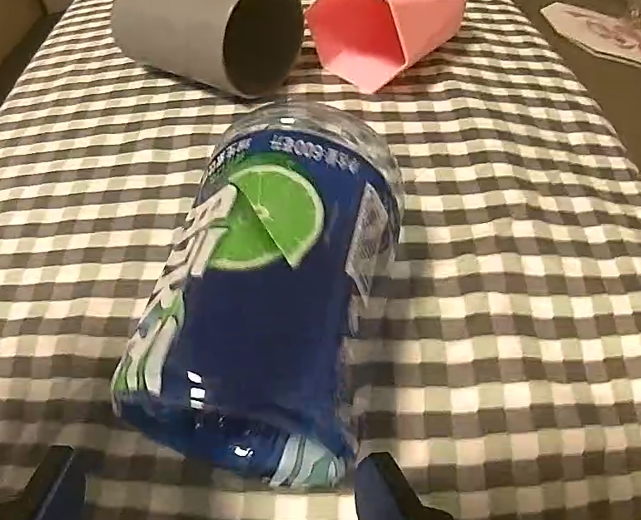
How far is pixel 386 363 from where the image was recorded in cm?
18.1

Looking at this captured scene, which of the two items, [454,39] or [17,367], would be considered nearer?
[17,367]

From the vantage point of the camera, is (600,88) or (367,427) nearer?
(367,427)

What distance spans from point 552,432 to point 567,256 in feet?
0.271

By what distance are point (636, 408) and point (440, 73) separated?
21.8 centimetres

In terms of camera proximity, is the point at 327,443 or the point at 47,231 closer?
the point at 327,443

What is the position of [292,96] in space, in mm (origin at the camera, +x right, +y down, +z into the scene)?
(-13, -93, 283)

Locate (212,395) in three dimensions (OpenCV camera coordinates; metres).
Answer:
(-0.024, 0.031, 0.111)

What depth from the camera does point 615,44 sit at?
30.78 inches

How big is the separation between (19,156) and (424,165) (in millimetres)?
227

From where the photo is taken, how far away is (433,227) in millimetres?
223

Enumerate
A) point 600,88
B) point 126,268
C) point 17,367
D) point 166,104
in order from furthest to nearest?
point 600,88 → point 166,104 → point 126,268 → point 17,367

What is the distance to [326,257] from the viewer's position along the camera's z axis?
0.454 ft

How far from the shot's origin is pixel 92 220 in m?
0.227

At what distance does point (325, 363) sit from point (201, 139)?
0.173 m

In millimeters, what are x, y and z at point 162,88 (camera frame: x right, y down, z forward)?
(-93, -109, 296)

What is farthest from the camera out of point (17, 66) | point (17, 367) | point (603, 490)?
point (17, 66)

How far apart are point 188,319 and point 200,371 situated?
0.048ft

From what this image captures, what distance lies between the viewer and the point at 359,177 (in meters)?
0.157

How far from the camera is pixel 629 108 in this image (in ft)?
2.171

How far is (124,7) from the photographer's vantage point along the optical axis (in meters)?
0.267

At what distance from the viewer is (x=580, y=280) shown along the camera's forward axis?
0.204 meters

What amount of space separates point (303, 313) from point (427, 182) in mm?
136
